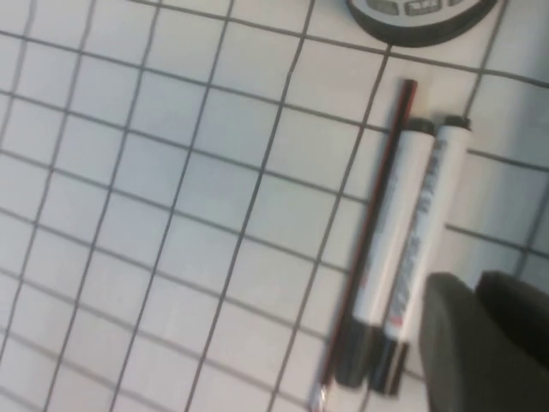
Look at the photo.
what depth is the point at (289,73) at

29.7 centimetres.

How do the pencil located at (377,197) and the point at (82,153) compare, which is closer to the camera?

The pencil located at (377,197).

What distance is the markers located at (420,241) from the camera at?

26.0 centimetres.

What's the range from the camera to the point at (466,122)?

26.0 centimetres.

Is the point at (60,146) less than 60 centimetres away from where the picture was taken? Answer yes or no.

Yes.

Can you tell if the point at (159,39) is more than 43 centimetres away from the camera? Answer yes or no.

No.

